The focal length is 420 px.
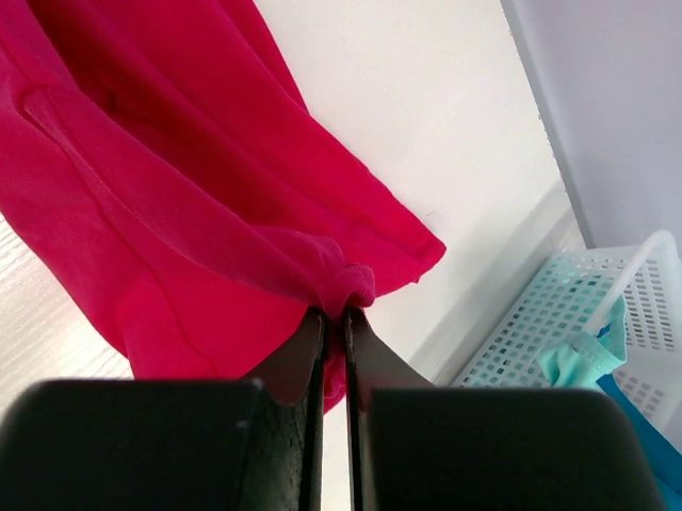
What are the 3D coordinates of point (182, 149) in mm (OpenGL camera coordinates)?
(-99, 65, -256)

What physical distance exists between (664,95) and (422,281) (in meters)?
0.258

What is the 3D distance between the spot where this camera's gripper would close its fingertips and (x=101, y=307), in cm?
15.7

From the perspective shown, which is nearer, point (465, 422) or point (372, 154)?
point (465, 422)

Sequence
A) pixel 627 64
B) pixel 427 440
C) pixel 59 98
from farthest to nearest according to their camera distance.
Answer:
1. pixel 627 64
2. pixel 59 98
3. pixel 427 440

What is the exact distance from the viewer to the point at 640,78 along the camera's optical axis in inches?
13.96

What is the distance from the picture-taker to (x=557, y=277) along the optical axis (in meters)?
0.418

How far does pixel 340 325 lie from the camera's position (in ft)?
0.392

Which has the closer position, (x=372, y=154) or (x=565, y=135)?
(x=372, y=154)

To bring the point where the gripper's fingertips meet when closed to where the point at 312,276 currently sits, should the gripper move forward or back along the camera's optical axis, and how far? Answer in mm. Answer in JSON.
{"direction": "forward", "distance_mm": 20}

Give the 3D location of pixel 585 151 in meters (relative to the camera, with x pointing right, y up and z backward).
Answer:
(0.265, 0.113, -0.451)

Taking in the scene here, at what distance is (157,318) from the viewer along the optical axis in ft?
0.795

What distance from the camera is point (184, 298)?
0.802 feet

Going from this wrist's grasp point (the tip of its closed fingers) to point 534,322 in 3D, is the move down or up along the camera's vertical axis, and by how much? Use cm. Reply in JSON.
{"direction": "down", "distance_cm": 4.6}

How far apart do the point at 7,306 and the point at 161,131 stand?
12.8 cm

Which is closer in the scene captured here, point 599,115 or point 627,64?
point 627,64

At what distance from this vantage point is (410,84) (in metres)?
0.331

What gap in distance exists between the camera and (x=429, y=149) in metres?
0.352

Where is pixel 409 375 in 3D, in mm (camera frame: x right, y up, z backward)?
(13, -23, -81)

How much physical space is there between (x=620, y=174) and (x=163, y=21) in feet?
1.470

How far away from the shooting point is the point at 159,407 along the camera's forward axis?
0.106ft

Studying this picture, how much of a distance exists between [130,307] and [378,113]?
22.0 centimetres

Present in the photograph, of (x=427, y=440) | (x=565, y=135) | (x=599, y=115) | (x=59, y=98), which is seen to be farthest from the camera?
(x=565, y=135)

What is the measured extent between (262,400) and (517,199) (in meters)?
0.430

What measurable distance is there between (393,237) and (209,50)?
0.184 metres

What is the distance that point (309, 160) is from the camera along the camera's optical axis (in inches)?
11.41

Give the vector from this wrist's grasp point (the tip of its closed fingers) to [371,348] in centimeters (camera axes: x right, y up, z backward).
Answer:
(0.9, -0.4, 5.2)
